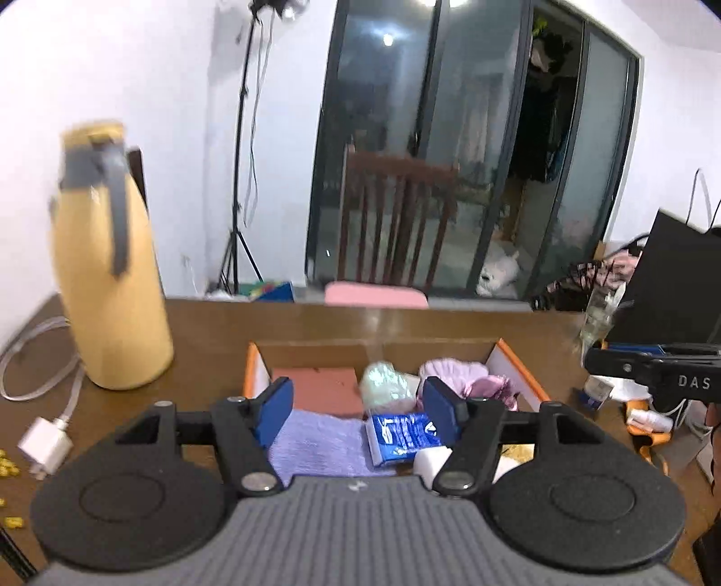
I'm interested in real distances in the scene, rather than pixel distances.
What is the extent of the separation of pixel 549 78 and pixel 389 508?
2898 millimetres

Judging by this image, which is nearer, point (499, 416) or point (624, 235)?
point (499, 416)

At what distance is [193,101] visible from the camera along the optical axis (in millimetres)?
1195

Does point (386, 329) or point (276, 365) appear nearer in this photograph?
point (276, 365)

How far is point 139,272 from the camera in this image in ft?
1.02

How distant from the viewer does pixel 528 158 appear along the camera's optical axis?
2.16 metres

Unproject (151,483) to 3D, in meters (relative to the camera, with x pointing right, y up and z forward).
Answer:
(-0.042, -0.036, 0.051)

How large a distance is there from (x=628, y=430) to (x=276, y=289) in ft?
4.76

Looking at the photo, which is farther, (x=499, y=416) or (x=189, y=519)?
(x=499, y=416)

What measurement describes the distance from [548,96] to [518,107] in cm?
55.3

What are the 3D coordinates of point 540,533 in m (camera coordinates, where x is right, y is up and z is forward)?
(0.030, -0.039, 0.040)

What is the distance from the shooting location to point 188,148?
1.27m

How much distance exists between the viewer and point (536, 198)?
224.1cm

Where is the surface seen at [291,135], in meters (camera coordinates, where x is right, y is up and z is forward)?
(-0.348, 0.856, 1.564)

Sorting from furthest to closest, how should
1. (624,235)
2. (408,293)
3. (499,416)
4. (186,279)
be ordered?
1. (624,235)
2. (186,279)
3. (408,293)
4. (499,416)

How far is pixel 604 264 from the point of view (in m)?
1.78

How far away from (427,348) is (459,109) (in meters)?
1.83

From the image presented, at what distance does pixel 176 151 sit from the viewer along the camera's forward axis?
3.734ft

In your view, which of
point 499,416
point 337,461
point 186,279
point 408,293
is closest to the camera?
point 499,416

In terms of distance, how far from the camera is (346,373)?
1.299 ft

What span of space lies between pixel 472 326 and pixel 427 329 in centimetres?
9.7

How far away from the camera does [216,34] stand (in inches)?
46.12

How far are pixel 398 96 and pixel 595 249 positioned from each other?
76.34 inches
